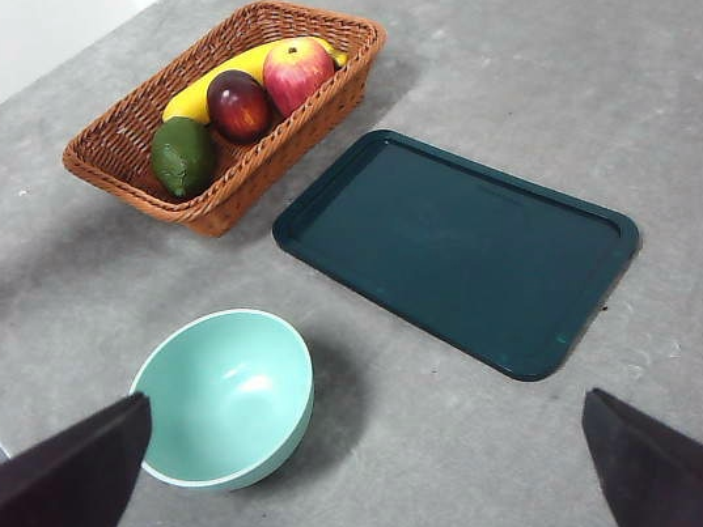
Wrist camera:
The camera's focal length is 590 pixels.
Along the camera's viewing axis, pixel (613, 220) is 447mm out.
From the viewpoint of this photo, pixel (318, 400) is 413mm away.
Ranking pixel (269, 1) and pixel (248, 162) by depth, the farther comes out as pixel (269, 1).
